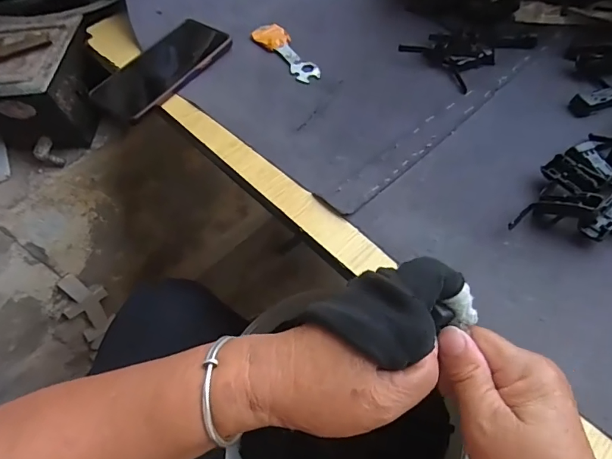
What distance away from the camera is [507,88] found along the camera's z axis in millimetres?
456

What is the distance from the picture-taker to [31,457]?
0.23 metres

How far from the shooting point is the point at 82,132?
59.6 centimetres

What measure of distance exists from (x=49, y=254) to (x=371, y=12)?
0.56 metres

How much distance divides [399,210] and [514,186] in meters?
0.10

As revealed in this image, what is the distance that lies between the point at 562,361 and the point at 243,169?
0.30 meters

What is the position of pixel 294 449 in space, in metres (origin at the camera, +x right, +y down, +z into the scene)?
(-0.014, 0.278, 0.555)

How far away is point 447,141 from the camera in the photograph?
1.379ft

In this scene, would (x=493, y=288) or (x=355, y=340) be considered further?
(x=493, y=288)

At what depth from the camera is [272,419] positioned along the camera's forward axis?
22.7cm

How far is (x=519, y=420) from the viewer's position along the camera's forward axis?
215mm

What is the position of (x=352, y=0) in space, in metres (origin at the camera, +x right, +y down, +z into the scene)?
(0.061, -0.302, 0.577)

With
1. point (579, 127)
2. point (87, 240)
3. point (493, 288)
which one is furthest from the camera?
point (87, 240)

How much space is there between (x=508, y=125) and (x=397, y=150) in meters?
0.11

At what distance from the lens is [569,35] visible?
19.38 inches

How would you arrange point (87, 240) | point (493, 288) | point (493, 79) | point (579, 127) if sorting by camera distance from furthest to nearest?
point (87, 240) → point (493, 79) → point (579, 127) → point (493, 288)

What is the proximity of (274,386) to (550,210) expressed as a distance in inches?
10.50

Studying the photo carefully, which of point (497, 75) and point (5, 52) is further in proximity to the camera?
point (5, 52)

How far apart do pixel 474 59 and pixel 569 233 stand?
0.722 feet

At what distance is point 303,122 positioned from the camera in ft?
1.48

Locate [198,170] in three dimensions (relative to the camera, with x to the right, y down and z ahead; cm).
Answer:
(-17.6, -9.6, 72.1)

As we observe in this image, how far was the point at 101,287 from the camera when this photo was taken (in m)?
0.74

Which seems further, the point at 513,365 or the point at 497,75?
the point at 497,75
